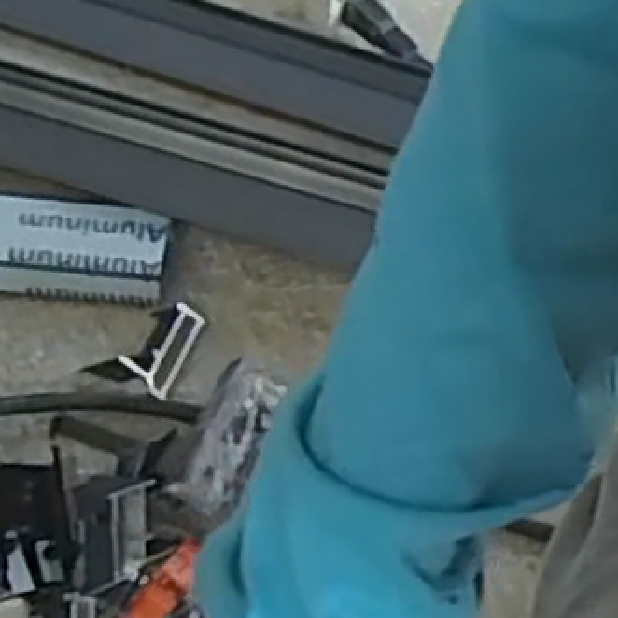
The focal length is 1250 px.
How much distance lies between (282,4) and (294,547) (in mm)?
547

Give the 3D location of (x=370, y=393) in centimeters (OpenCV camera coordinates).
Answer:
(1.6, 2.2, 32.1)

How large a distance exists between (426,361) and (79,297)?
0.410 m

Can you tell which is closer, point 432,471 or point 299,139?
point 432,471

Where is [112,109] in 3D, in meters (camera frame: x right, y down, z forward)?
(-0.106, -0.109, 0.700)

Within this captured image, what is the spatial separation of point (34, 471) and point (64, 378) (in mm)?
56

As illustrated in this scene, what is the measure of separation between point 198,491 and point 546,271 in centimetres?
34.1

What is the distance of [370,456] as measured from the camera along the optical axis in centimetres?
31.9

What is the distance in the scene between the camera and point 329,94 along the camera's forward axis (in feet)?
2.397

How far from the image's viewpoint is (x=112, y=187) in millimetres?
696

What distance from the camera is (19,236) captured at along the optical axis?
682 mm

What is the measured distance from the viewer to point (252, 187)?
67.2 cm

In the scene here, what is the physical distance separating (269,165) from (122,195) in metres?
0.085

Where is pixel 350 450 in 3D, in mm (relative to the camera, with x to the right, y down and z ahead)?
(11, 37, 323)

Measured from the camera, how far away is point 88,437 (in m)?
0.651

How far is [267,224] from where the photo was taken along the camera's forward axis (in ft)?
2.216

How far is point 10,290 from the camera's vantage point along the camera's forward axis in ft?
2.268

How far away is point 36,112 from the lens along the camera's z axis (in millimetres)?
704

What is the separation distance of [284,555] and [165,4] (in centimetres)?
49.6

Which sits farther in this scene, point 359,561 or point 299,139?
point 299,139
